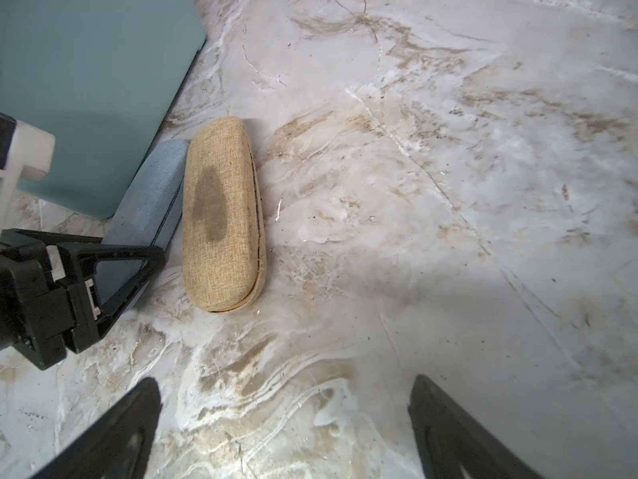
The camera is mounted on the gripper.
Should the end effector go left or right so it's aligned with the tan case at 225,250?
Going by the photo, left.
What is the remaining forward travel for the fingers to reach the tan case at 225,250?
Around 0.101 m to go.
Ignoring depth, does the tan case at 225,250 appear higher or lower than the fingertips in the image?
In the image, the tan case at 225,250 appears higher than the fingertips.
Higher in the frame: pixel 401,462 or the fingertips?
The fingertips are higher in the frame.
